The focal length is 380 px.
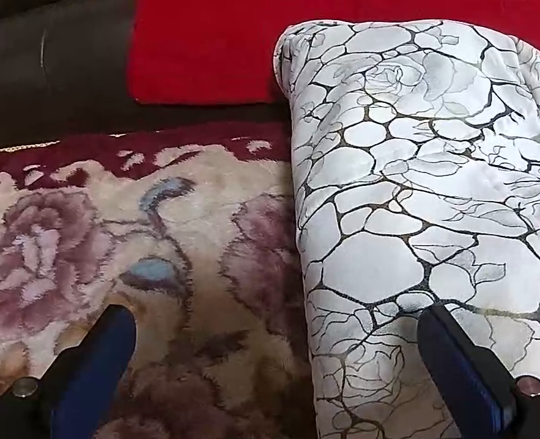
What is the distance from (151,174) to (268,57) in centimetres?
17.4

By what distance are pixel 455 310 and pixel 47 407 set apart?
128 millimetres

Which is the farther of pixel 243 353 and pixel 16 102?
pixel 16 102

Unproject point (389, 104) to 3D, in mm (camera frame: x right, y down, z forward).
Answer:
(66, -63, 192)

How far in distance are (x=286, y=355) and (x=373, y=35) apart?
0.680 feet

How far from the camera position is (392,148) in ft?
0.58

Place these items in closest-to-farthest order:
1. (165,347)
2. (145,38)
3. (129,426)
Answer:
1. (129,426)
2. (165,347)
3. (145,38)

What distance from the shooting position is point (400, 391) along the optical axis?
110 millimetres

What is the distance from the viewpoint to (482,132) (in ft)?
0.57

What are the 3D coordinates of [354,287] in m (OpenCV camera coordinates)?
(0.032, 0.026, 0.141)

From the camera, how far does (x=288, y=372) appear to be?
17.2cm

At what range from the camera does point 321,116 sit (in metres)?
0.21

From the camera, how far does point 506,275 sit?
118mm

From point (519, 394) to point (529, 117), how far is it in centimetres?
17.0

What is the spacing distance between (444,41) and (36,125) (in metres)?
0.43

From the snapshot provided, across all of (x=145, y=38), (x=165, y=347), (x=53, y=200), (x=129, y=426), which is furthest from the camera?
(x=145, y=38)

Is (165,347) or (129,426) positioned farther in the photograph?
(165,347)

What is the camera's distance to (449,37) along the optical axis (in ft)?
0.64

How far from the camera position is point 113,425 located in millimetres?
151

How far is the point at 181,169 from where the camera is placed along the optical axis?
282 mm

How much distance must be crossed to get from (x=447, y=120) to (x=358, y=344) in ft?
0.42

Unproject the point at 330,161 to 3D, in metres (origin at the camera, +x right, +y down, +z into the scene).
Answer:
(0.030, -0.029, 0.185)

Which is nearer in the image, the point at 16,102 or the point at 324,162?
the point at 324,162
